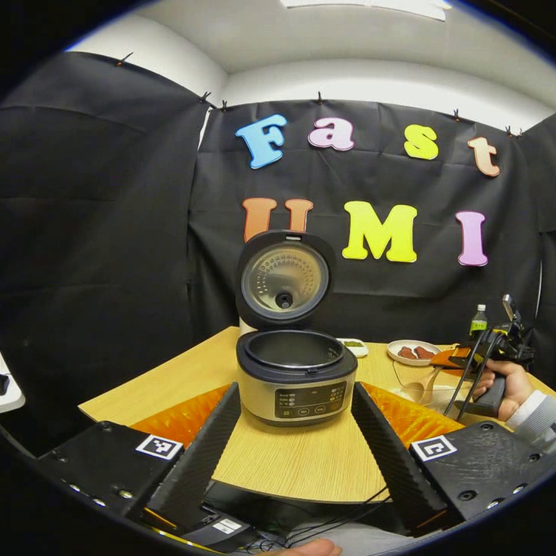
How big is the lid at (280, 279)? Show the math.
True span ≈ 19.6 cm
Edge pixels: (238, 276), (329, 283)
Apparent span = √((329 − 238)² + (283 − 276)²) = 91 px
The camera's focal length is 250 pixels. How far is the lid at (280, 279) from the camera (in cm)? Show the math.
Distance = focal length × true span ÷ apparent span = 250 × 19.6 ÷ 91 = 53.8 cm
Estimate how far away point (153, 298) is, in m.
0.891
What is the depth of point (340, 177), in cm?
104.2
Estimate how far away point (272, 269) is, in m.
0.505
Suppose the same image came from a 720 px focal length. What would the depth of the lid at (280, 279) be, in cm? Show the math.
Distance = focal length × true span ÷ apparent span = 720 × 19.6 ÷ 91 = 155.1 cm
